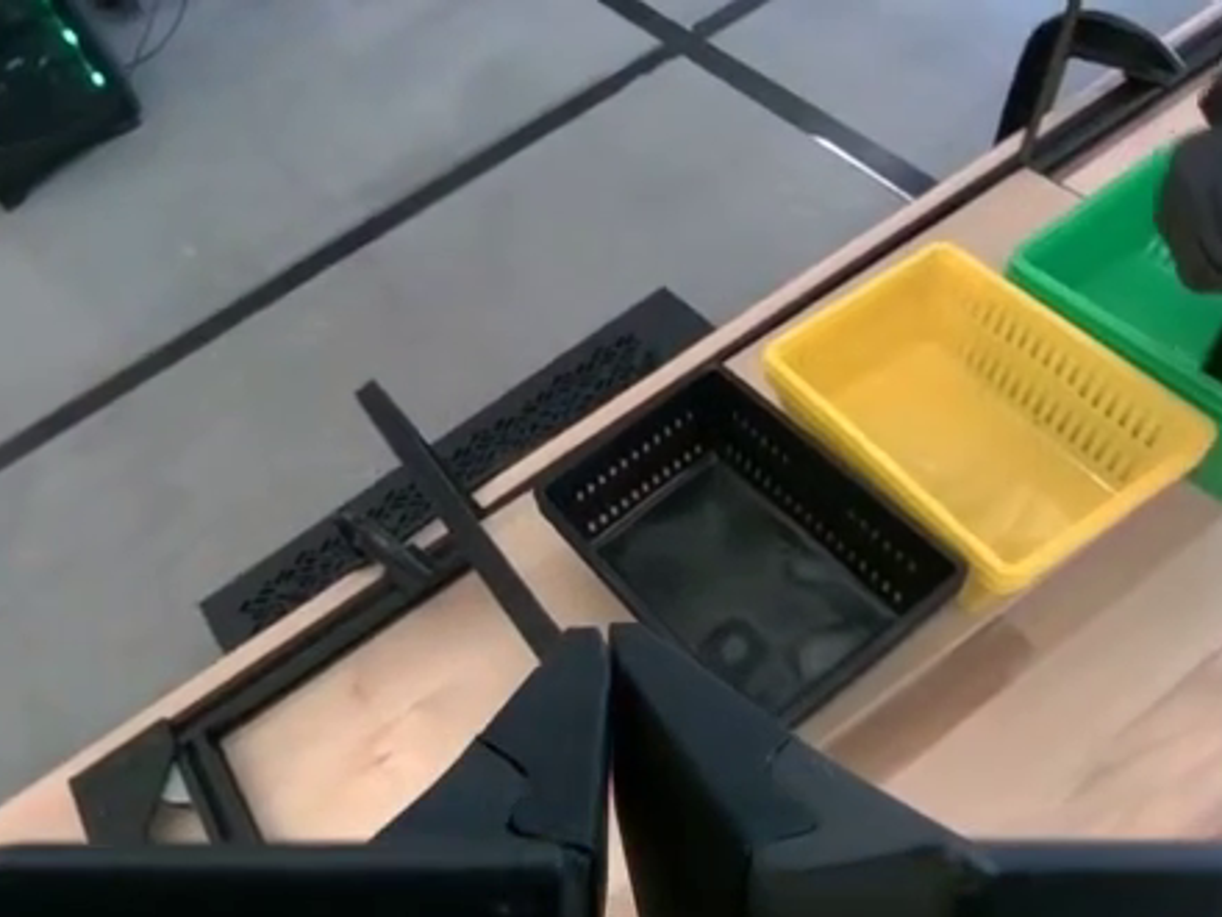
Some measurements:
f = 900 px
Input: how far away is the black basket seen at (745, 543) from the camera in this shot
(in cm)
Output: 45.4 cm or so.
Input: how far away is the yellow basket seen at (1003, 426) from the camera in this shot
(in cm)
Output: 44.6 cm or so.
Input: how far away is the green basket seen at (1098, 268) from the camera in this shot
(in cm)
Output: 47.0 cm or so.
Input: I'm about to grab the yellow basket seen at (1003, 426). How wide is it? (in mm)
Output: Something like 158 mm.
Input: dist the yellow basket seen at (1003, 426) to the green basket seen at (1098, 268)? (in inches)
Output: roughly 4.3 in
